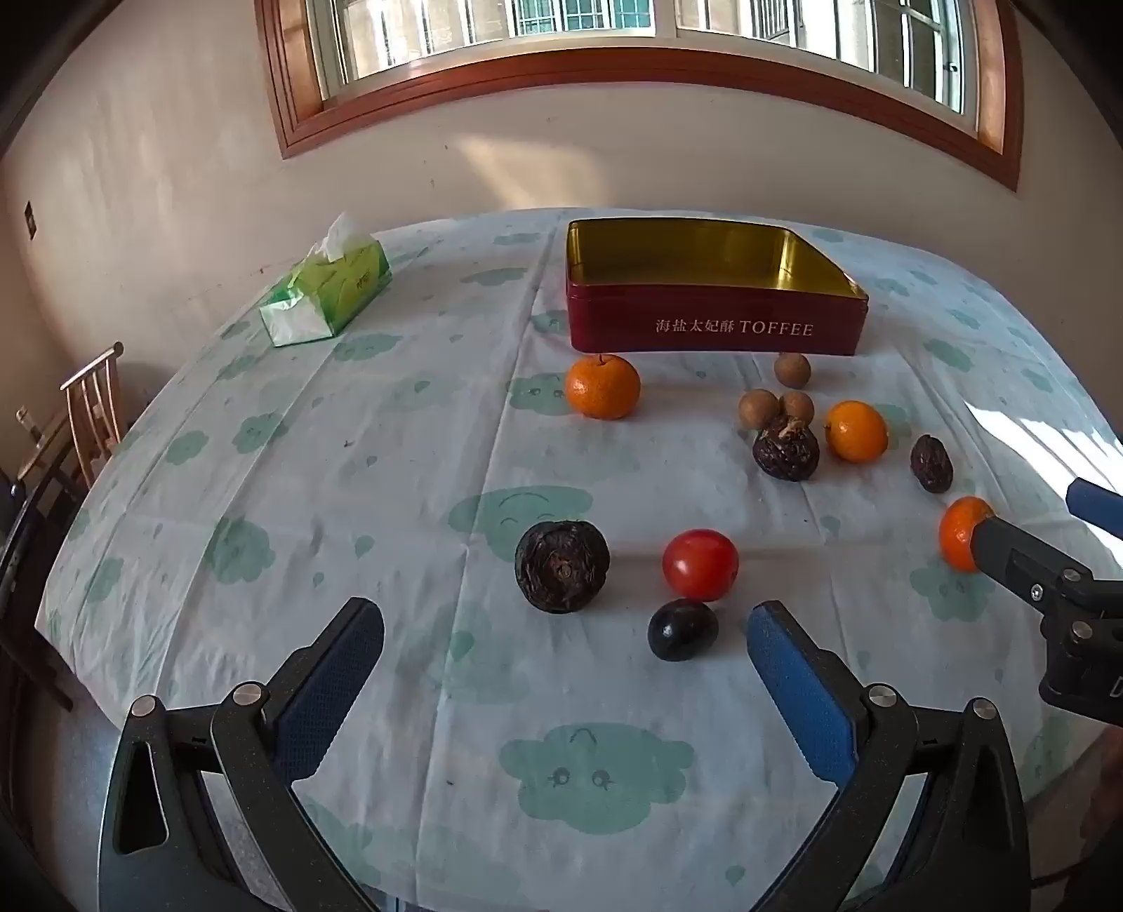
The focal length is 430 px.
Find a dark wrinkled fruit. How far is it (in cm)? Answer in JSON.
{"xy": [559, 558], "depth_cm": 16.4}
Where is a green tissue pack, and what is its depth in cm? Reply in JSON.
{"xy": [344, 270], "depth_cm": 36.3}
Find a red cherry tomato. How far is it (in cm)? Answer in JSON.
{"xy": [700, 558], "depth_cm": 15.6}
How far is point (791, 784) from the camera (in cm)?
11.3
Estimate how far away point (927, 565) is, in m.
0.162
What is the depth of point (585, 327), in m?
0.279
